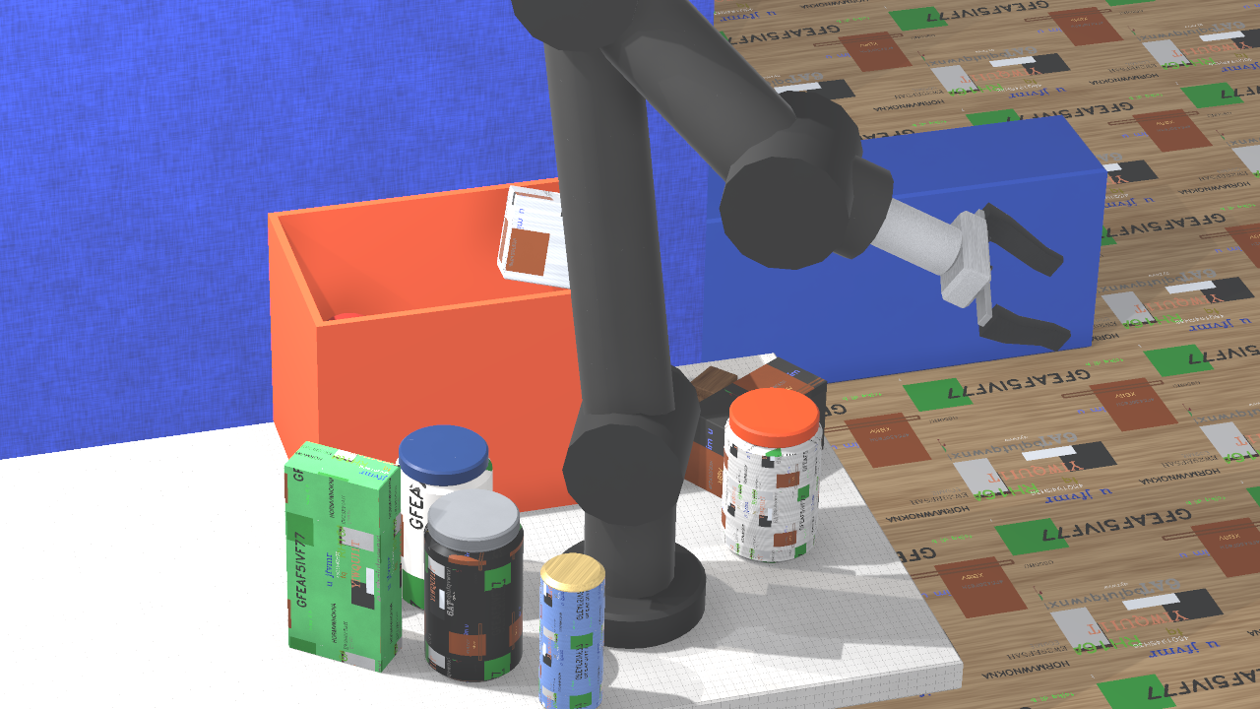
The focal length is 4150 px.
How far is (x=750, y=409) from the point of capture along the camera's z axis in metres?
3.594

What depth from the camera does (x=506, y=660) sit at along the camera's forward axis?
3.469 m

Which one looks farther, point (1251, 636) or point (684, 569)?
point (1251, 636)

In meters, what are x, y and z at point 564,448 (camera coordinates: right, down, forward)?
(-0.058, 0.083, 3.670)

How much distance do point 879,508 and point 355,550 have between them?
191.7 cm

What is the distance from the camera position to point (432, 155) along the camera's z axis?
4.007 m

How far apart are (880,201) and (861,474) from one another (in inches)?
82.64

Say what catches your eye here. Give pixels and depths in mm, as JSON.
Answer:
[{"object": "jar", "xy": [771, 476], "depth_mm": 3578}, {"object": "box", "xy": [344, 555], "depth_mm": 3435}]

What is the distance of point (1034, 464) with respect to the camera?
536.0 cm

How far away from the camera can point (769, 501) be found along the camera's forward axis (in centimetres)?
359.2

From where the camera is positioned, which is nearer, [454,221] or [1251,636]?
[454,221]

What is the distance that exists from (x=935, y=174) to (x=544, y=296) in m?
1.924

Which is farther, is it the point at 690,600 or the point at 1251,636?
the point at 1251,636

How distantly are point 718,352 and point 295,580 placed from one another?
79.18 inches

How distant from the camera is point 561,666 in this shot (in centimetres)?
340.5

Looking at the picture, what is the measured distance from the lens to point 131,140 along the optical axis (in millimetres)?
3905

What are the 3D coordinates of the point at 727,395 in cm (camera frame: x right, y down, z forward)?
(8.8, 3.7, 372.5)

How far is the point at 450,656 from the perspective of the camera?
3458mm
